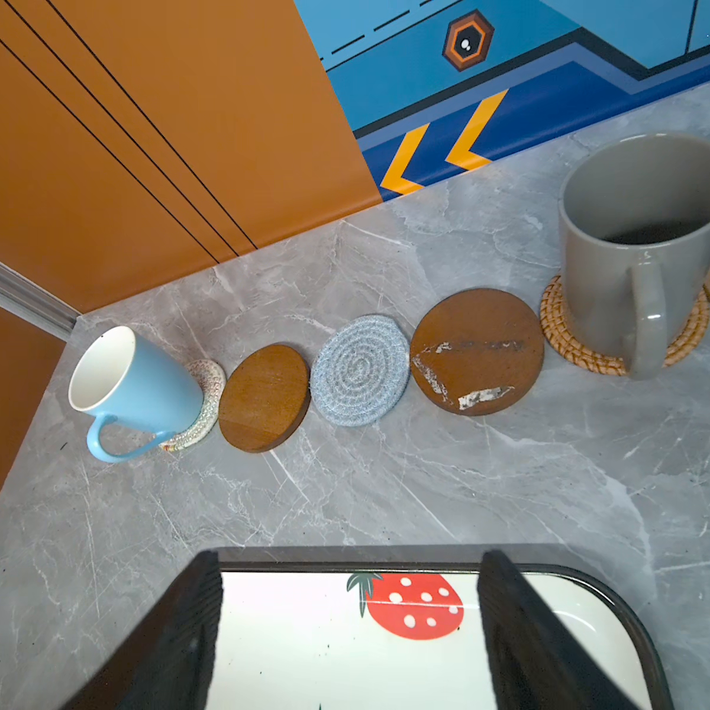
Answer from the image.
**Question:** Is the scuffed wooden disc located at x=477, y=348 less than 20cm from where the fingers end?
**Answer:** no

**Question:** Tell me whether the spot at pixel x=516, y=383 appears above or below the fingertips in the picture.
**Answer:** above

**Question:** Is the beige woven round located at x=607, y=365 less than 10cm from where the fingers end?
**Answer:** no

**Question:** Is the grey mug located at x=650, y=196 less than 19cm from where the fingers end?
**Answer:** no

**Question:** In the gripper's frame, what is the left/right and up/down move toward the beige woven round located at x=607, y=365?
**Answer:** 18.6cm right, 5.6cm down

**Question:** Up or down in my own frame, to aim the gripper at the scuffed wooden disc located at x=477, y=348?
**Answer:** down

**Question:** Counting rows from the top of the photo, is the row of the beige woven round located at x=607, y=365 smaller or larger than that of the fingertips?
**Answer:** smaller

